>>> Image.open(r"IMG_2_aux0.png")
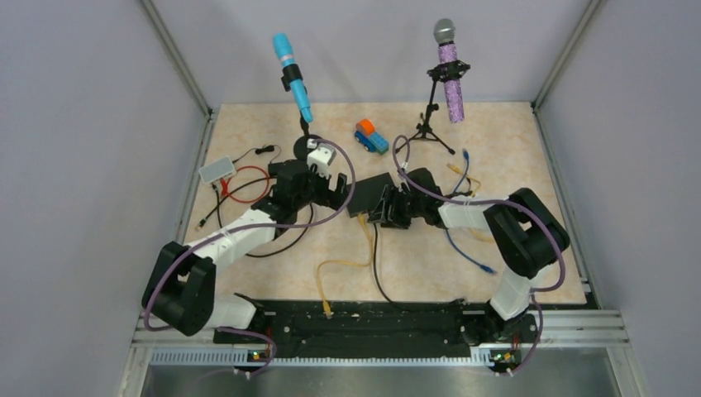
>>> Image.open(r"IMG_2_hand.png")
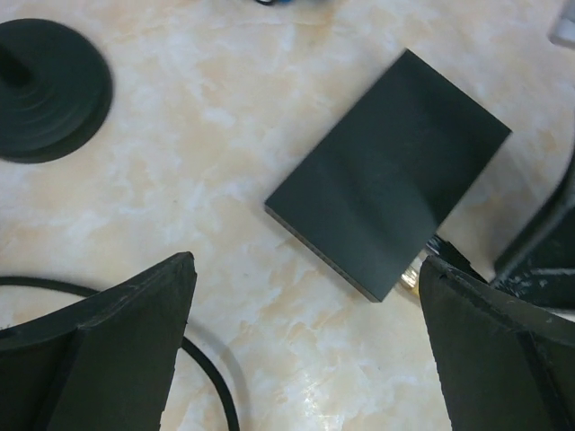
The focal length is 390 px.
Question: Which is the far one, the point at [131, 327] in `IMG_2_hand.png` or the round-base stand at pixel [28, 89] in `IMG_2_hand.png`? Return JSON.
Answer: {"estimate": "round-base stand at pixel [28, 89] in `IMG_2_hand.png`"}

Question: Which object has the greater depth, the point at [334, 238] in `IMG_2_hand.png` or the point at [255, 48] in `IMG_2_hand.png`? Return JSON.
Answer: {"estimate": "point at [255, 48] in `IMG_2_hand.png`"}

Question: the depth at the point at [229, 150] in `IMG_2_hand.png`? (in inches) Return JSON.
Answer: {"estimate_in": 11.4}

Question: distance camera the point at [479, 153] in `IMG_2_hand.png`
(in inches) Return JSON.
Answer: {"estimate_in": 10.5}

